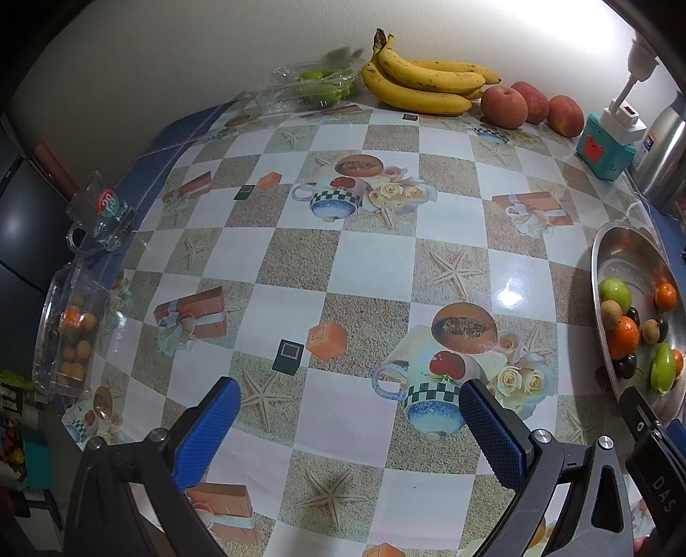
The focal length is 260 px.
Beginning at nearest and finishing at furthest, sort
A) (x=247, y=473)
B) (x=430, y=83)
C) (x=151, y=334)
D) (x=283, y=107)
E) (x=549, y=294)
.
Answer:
(x=247, y=473) → (x=549, y=294) → (x=151, y=334) → (x=430, y=83) → (x=283, y=107)

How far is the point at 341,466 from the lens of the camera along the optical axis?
0.507 ft

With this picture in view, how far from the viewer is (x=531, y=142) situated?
0.835 ft

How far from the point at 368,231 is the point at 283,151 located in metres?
0.175

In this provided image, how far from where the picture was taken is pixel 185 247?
0.827ft

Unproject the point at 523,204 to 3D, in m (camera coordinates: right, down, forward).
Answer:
(0.184, -0.102, 0.216)

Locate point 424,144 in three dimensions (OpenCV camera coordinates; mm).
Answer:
(90, -186, 261)

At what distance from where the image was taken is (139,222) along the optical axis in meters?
0.294

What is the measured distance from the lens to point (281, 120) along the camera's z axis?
12.82 inches

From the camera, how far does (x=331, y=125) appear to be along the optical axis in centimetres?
29.7

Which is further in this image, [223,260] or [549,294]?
[223,260]

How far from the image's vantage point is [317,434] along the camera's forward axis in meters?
0.165

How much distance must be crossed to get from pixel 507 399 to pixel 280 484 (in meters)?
0.175

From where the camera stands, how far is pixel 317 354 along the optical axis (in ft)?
0.613

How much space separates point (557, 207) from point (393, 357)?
0.821 ft

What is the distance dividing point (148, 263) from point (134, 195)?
0.739ft

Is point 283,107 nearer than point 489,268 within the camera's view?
No
